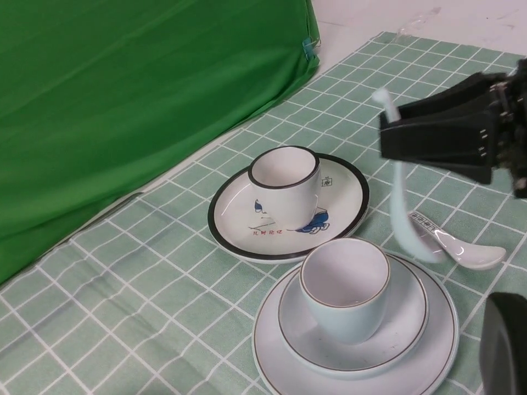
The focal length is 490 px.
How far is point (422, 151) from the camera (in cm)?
31.3
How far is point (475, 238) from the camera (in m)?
0.525
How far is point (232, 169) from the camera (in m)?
0.676
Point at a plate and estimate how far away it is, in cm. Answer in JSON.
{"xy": [248, 235], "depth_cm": 56.1}
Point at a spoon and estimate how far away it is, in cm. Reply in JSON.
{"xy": [472, 255], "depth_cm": 49.0}
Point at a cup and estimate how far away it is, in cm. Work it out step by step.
Position in the image: (346, 267)
Edge pixels: (335, 339), (350, 238)
Size in the image = √((350 − 335)² + (339 − 238)²) = 102 px
Real size ≈ 8.5 cm
Distance = focal length × real size ÷ size in the image = 490 × 8.5 ÷ 102 = 40.8 cm
